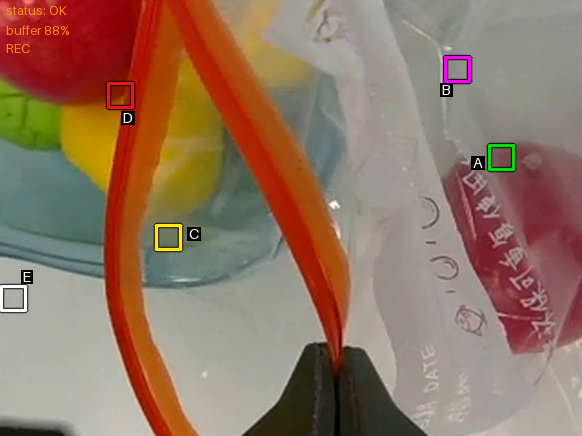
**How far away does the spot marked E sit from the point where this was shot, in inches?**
About 17.2 inches

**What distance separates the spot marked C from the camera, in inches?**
About 11.4 inches

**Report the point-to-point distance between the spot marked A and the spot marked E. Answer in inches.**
About 11.8 inches

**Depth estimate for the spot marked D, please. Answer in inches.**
About 12.3 inches

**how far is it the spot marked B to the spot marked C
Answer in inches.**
About 5.6 inches

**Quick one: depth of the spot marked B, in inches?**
About 12.3 inches

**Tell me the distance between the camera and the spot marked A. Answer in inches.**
About 11.7 inches

